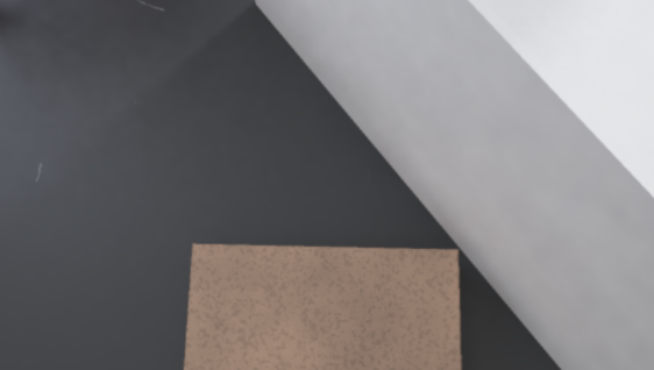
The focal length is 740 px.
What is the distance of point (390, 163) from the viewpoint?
51.1 cm

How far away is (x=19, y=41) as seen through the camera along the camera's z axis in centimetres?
54.4

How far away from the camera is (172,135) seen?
1.717 feet

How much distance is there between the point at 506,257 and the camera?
418 millimetres

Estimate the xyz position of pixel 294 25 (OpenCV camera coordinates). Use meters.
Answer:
(-0.021, -0.106, 0.484)

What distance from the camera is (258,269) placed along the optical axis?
1.504 feet

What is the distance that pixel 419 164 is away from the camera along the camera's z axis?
0.45 m

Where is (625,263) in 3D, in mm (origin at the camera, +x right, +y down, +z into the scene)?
(113, 30, 285)

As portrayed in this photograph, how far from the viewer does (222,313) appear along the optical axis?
45.3 centimetres

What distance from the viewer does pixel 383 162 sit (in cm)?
51.5

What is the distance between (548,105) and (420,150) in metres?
0.17
